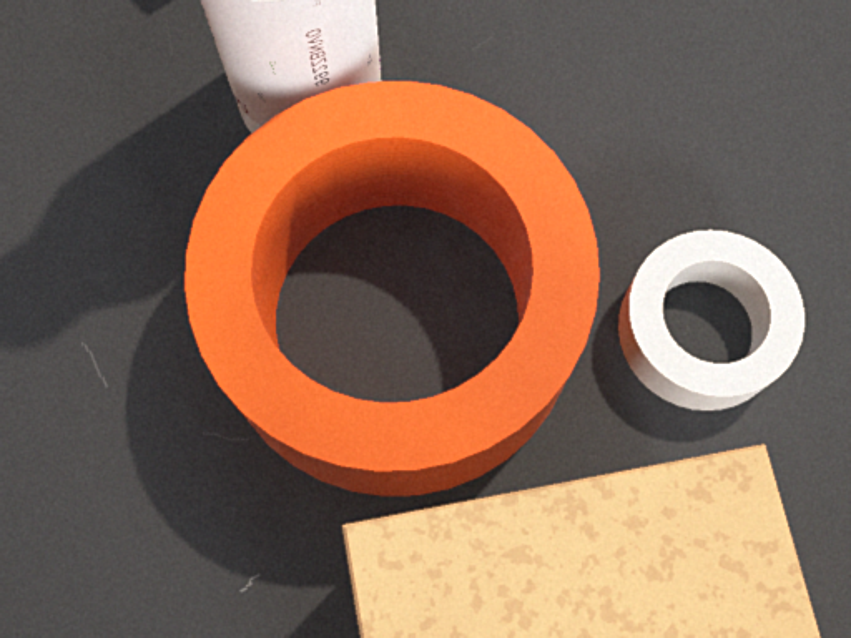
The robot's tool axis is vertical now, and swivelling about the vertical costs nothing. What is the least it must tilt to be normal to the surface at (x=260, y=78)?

90°

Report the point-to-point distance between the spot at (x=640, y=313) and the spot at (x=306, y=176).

0.10m

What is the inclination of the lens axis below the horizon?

73°

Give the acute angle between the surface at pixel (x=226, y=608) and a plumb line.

90°

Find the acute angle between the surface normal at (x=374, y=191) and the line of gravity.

90°

